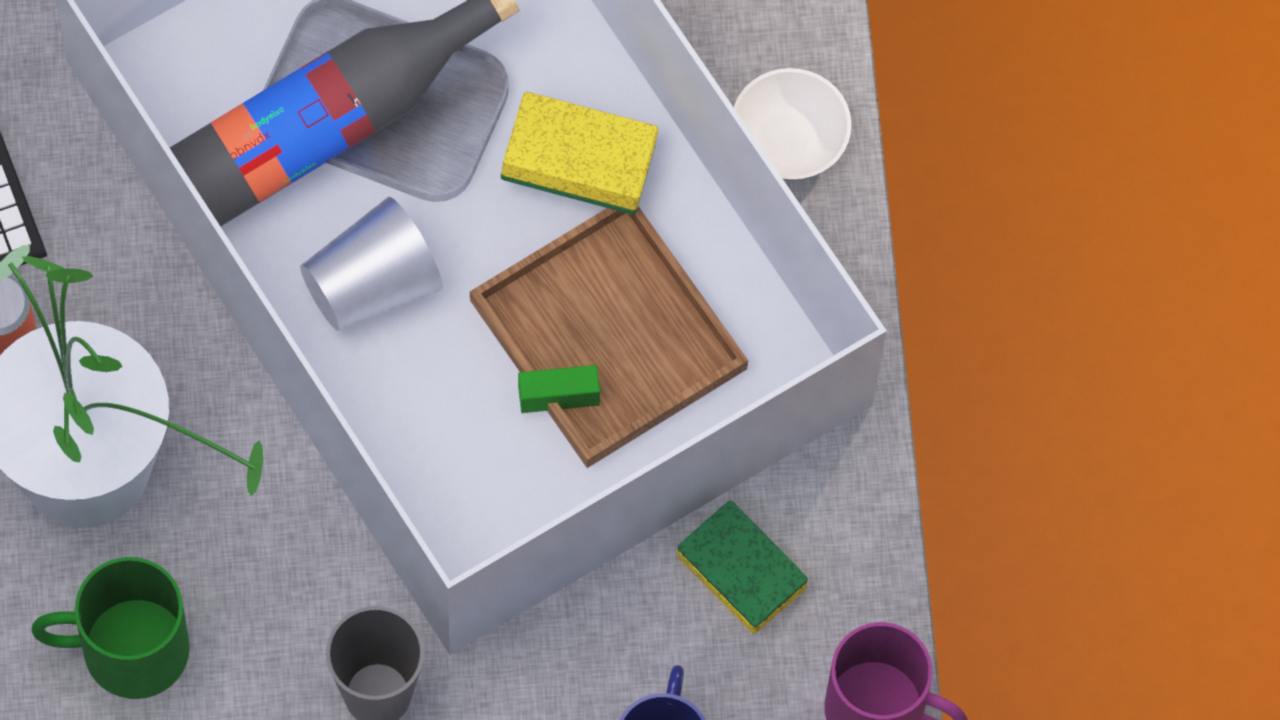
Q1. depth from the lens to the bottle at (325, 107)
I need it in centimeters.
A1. 451 cm.

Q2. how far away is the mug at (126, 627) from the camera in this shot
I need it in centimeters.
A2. 445 cm.

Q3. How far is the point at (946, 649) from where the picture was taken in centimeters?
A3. 522 cm.

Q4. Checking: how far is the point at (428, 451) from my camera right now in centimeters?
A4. 451 cm.

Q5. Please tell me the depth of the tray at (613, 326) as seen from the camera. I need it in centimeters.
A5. 455 cm.

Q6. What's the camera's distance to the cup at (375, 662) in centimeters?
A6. 444 cm.

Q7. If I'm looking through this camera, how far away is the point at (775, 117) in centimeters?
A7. 461 cm.

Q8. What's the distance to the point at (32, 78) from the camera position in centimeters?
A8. 462 cm.

